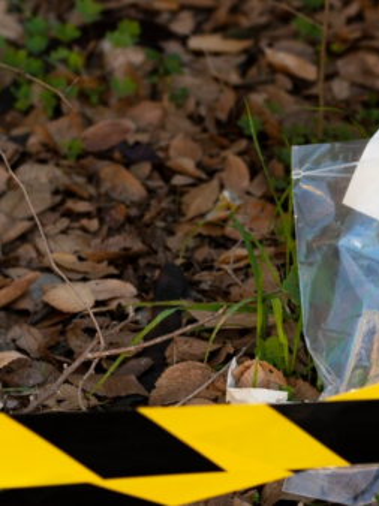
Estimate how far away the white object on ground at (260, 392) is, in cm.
159.0
